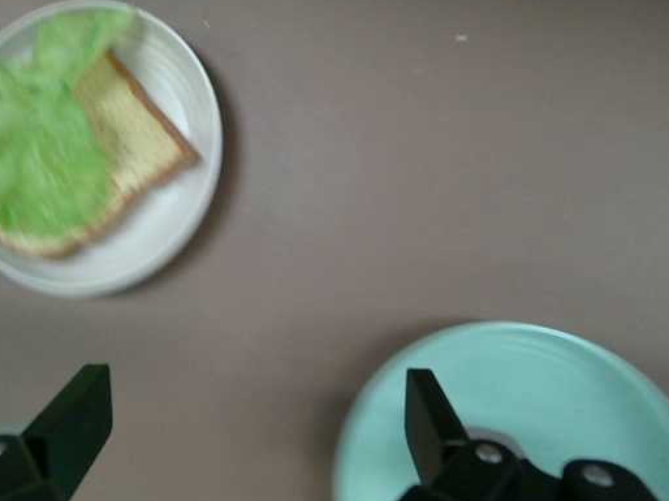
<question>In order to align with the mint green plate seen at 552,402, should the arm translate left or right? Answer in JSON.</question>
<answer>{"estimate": "right"}</answer>
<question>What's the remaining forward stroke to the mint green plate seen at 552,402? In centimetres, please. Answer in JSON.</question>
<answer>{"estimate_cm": 12.9}</answer>
